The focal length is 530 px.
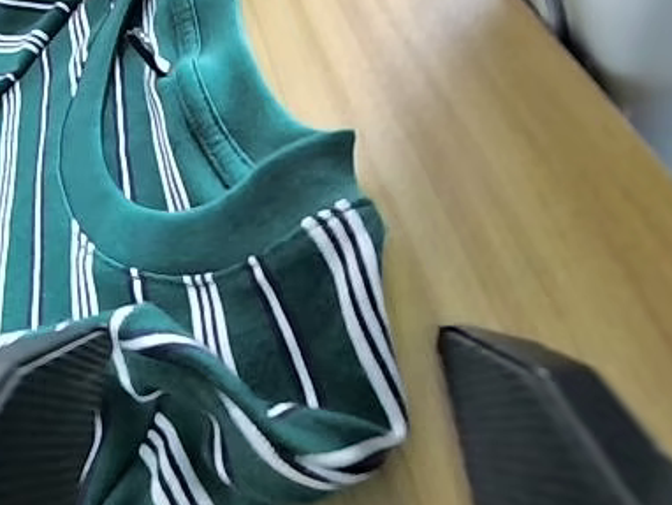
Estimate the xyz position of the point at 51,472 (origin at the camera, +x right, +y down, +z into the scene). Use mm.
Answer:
(-40, 31, 70)

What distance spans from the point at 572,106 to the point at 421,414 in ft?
0.229

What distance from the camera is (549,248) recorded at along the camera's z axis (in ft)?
0.352

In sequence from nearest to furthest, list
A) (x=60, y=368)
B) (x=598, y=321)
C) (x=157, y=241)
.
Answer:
(x=60, y=368) → (x=598, y=321) → (x=157, y=241)

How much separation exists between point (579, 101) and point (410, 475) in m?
0.082

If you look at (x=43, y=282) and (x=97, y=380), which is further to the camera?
(x=43, y=282)

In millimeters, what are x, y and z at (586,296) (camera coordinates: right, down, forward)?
(44, 8, 101)

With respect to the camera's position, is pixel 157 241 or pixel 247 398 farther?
pixel 157 241

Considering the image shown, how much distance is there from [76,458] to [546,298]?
86 millimetres

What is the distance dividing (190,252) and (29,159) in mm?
103

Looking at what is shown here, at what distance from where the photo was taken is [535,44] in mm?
129

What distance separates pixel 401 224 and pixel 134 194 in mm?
78

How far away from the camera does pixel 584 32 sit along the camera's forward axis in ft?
0.415

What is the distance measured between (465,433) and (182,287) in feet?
0.231

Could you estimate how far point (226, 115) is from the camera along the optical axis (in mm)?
149

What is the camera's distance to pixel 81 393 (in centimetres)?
8.0

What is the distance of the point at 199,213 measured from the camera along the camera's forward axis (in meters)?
0.130

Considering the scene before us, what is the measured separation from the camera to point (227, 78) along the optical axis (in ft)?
0.511

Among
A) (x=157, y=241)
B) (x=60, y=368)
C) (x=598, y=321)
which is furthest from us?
(x=157, y=241)

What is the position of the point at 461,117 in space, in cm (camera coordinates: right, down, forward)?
(2.8, -3.1, 12.8)

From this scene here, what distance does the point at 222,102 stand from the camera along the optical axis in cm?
15.2

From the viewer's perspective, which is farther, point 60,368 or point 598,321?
point 598,321

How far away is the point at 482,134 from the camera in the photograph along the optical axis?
0.405 ft
